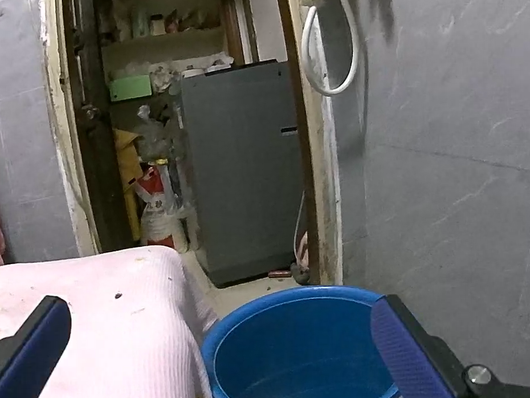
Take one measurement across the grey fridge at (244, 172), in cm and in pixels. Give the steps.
Physical size ~ 82.7 cm
Opposite edges: (230, 69), (258, 275)
Size in the image = sqrt((258 - 230)**2 + (275 - 69)**2) = 208 px
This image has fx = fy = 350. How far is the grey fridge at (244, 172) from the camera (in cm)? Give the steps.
Depth = focal length * physical size / size in the image = 350 * 82.7 / 208 = 139.2 cm
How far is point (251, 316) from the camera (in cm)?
48.0
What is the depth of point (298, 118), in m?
1.043
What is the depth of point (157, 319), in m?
0.333
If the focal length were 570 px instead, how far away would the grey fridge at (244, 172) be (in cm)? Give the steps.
Depth = focal length * physical size / size in the image = 570 * 82.7 / 208 = 226.6 cm
